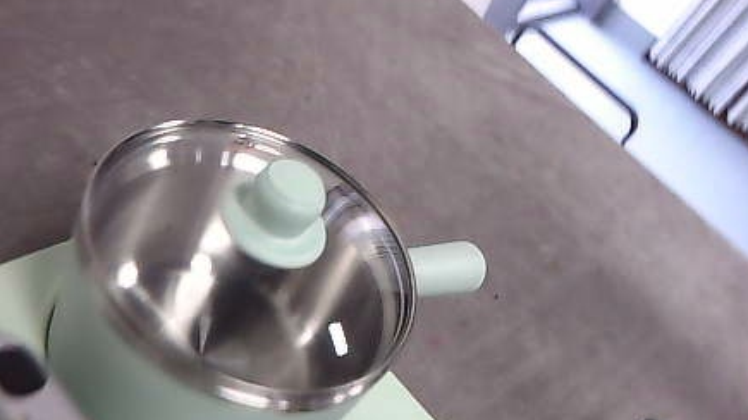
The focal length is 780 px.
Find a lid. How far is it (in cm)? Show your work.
Position in the image: (246, 265)
Edge pixels: (86, 190), (402, 337)
Apparent size = √((402 - 86)² + (337 - 190)²) = 349 px
Real size ≈ 15.3 cm
Distance from the camera = focal length · real size / apparent size = 780 · 15.3 / 349 = 34.2 cm
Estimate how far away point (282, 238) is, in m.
0.329
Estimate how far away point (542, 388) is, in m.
0.592
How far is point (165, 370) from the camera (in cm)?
29.8
